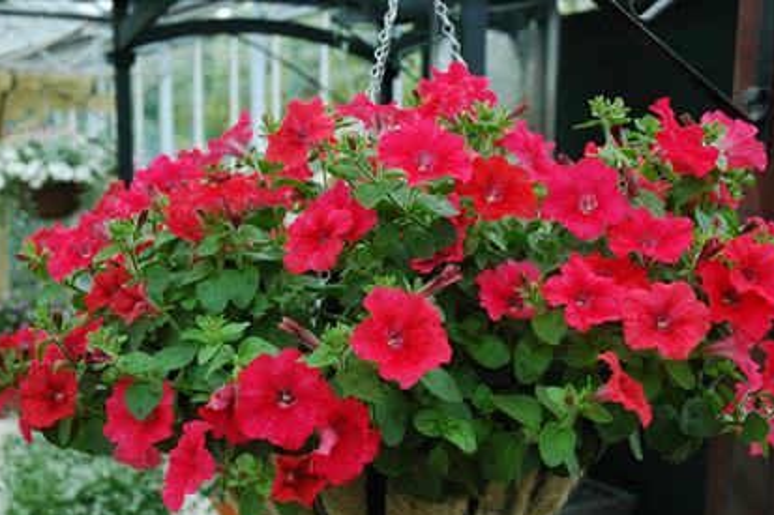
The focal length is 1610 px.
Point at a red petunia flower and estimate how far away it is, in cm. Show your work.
Location: (401, 336)
Opposite edges: (366, 298), (430, 369)
Apparent size = √((430 - 366)² + (369 - 298)²) = 96 px
Physical size ≈ 8.2 cm
Distance from the camera = focal length · physical size / apparent size = 1610 · 8.2 / 96 = 137.5 cm
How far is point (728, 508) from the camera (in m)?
1.892
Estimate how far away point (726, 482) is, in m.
1.895
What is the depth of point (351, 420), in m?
1.423
